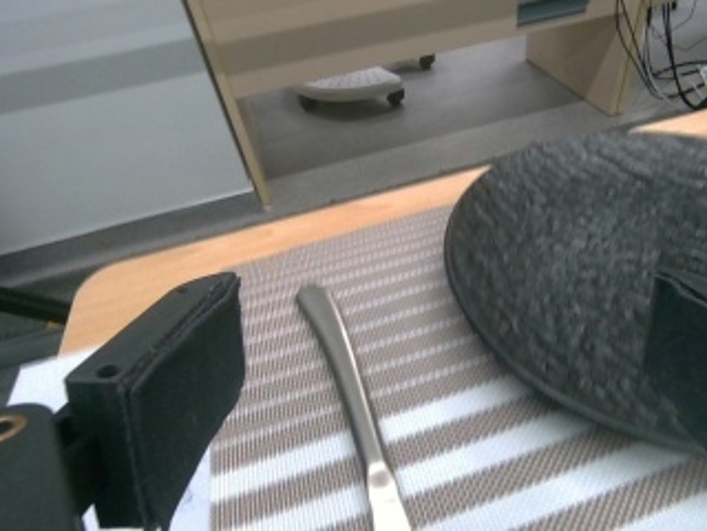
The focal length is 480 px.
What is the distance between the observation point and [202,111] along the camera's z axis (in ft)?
3.871

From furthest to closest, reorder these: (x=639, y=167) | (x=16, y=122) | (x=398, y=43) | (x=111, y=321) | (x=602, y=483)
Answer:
(x=398, y=43) → (x=16, y=122) → (x=111, y=321) → (x=639, y=167) → (x=602, y=483)

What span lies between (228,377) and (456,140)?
1.524 meters

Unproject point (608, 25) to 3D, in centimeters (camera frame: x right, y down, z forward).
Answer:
(78.0, -73.4, 139.2)

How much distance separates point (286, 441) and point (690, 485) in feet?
0.495

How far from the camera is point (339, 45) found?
46.85 inches

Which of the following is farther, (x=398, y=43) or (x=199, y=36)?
(x=398, y=43)

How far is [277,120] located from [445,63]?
752 millimetres

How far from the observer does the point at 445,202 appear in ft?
1.071

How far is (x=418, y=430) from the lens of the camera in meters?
0.192

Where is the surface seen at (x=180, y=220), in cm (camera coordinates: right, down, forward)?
(-46.1, -12.2, 132.9)

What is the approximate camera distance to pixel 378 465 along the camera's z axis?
18.1 cm

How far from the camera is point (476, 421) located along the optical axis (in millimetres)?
189

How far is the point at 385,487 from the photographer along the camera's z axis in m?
0.175

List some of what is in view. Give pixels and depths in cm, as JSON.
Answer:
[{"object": "knife", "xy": [352, 388], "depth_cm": 20.6}, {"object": "plate", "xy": [674, 255], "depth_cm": 22.4}]

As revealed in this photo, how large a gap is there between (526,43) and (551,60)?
16.1 cm

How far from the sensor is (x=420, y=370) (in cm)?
21.2

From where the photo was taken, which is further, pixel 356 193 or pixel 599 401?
pixel 356 193
